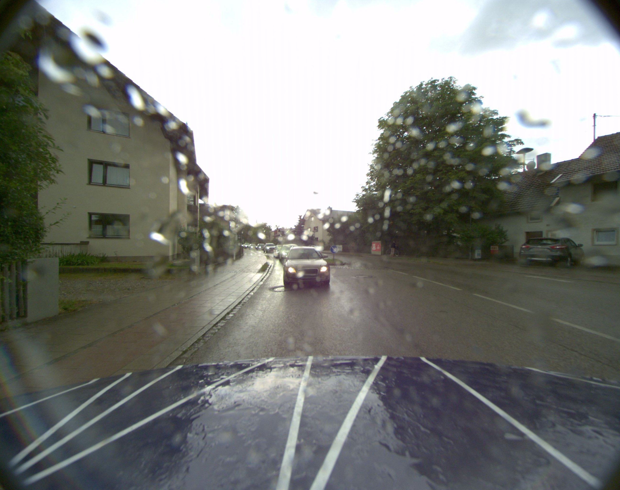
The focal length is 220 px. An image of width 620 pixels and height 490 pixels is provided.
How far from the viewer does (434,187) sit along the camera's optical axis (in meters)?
16.6

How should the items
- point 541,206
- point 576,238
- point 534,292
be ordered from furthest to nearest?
point 541,206, point 576,238, point 534,292

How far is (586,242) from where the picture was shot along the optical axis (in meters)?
13.3

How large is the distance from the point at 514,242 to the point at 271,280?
61.7ft

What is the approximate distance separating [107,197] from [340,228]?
2577cm

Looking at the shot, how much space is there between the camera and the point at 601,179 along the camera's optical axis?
41.9 feet

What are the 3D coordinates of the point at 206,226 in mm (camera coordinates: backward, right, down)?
(-19422, -9377, -1892)

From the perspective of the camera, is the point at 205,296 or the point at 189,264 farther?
the point at 189,264

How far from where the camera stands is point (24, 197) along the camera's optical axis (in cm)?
412

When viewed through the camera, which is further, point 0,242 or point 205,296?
point 205,296

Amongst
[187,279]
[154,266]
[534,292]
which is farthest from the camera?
[154,266]

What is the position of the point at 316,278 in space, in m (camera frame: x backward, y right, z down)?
(-7.41, 0.19, 1.05)

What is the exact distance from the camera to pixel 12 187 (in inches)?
165

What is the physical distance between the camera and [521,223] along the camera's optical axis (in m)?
16.3

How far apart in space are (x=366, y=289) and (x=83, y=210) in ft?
50.0

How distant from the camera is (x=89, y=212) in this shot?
1187 centimetres

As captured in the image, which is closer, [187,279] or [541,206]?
[187,279]

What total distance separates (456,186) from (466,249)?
4.54m

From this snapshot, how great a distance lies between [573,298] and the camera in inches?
233

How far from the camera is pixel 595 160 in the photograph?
13932 mm

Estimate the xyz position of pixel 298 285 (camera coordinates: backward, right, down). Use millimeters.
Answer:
(-7398, -423, 1294)

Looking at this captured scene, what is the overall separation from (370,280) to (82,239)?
15169 millimetres

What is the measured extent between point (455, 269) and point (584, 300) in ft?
22.4
